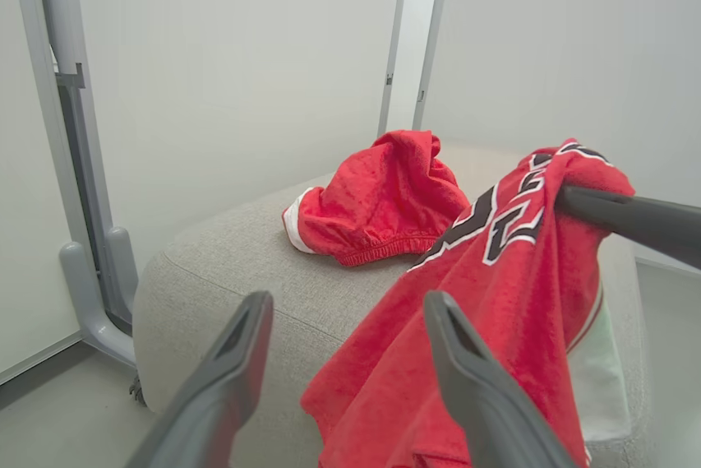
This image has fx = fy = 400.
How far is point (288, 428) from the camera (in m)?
0.38
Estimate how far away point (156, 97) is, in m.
0.69
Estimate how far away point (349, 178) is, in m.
0.40
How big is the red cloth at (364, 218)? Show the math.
True size ≈ 17.4 cm
Endpoints: (310, 253), (446, 167)
Apparent size = √((446 − 310)² + (253 − 167)²) = 161 px
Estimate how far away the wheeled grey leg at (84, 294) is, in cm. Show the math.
True size ≈ 20.7 cm
Endpoints: (61, 247), (117, 359)
Apparent size = √((117 − 61)² + (359 − 247)²) = 125 px
Depth = focal length × true size / apparent size = 400 × 20.7 / 125 = 66.2 cm
